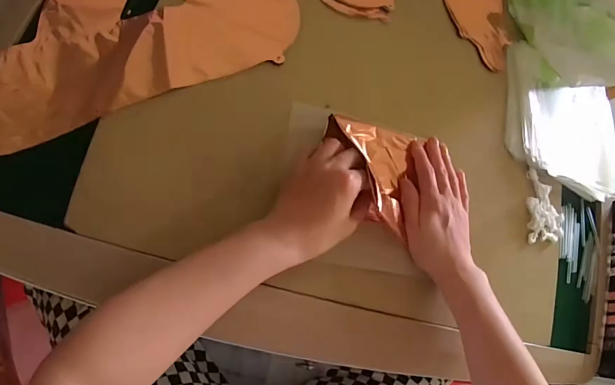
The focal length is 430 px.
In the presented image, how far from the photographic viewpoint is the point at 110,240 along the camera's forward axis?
13.15 inches

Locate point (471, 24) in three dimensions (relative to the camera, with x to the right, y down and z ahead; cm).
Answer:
(23.7, -26.2, 58.1)

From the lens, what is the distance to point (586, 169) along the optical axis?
0.565m

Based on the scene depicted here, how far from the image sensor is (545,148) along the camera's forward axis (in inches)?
21.76

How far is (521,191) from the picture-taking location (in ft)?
1.742

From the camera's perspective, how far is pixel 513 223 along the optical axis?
0.512 meters

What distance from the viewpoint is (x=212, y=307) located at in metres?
0.328

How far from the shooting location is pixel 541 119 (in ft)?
1.850

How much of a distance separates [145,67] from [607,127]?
70.6cm

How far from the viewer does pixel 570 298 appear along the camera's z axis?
1.734 ft

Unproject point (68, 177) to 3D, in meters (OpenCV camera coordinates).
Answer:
(-0.222, -0.021, 0.355)

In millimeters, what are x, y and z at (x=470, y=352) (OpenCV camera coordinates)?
(162, 158, 386)

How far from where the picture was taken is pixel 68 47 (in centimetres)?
38.0
